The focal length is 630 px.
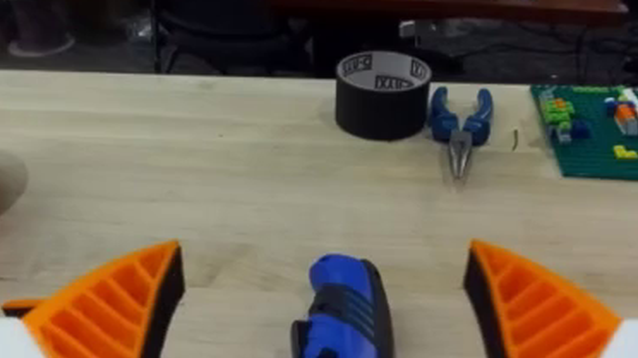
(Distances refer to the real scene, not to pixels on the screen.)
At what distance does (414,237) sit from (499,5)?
92.7 cm

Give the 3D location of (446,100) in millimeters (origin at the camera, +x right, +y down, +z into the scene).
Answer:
(128, -79, 639)

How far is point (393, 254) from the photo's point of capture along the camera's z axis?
45.0 centimetres

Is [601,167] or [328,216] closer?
[328,216]

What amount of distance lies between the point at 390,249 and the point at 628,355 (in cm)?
32.9

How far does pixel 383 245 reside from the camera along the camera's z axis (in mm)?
459

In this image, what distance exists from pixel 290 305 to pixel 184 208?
0.137m

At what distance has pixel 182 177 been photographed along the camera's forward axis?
523 mm

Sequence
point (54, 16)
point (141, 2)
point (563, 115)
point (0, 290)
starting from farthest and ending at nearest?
point (141, 2) > point (54, 16) > point (563, 115) > point (0, 290)

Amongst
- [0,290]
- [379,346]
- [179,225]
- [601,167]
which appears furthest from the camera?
[601,167]

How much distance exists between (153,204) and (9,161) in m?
0.146

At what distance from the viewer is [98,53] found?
3.502 meters

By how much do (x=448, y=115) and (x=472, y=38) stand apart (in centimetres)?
319.4

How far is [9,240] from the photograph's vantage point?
0.446 m

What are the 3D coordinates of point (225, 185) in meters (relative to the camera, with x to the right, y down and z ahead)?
(-0.077, 0.006, 0.516)

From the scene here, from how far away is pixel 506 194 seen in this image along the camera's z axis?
52.2cm

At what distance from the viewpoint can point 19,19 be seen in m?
3.495

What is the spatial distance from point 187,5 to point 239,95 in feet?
5.106

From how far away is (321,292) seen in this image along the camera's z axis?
14.16 inches

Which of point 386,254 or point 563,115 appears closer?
point 386,254

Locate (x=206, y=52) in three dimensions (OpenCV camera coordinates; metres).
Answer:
(-0.375, -0.421, 2.110)

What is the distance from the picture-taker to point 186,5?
2.094 meters

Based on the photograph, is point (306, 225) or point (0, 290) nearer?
point (0, 290)
